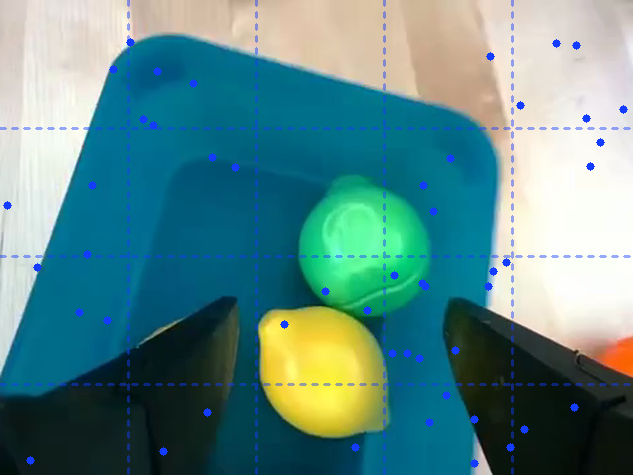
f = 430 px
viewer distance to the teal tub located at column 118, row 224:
0.15 meters
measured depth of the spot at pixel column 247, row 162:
0.19 meters
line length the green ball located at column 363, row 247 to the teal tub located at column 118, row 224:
0.08 meters
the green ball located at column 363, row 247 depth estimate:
0.15 meters
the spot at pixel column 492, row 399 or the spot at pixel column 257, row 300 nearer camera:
the spot at pixel column 492, row 399
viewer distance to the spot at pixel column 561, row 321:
0.20 meters
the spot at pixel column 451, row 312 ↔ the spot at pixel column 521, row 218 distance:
0.14 meters
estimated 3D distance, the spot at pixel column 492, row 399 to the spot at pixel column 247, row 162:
0.14 meters
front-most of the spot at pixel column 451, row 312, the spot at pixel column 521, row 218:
the spot at pixel column 451, row 312
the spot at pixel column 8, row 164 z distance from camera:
0.17 meters
